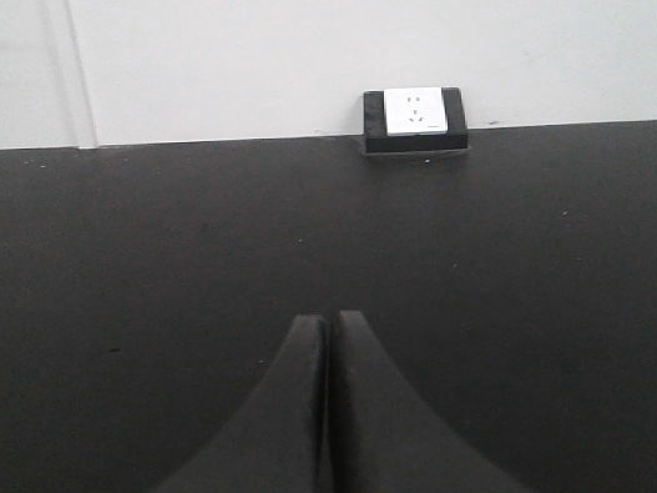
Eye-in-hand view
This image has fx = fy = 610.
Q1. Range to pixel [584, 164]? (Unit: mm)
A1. approx. 802 millimetres

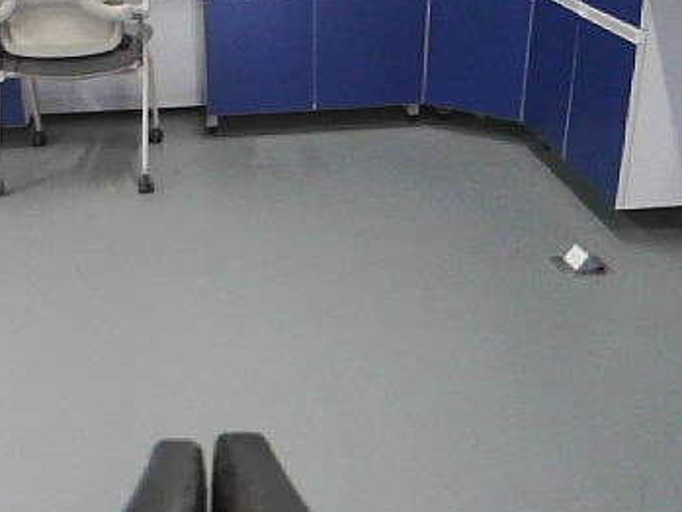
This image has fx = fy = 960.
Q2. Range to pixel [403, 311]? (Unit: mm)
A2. approx. 2244 millimetres

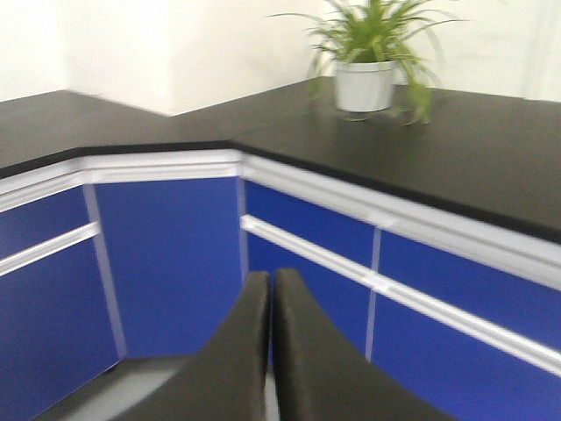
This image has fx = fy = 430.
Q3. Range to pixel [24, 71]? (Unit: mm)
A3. approx. 1532 millimetres

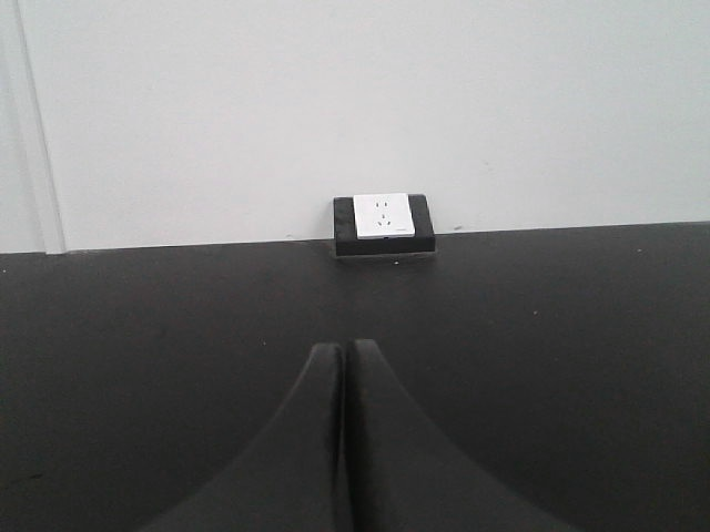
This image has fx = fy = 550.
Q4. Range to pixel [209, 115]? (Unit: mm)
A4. approx. 829 millimetres

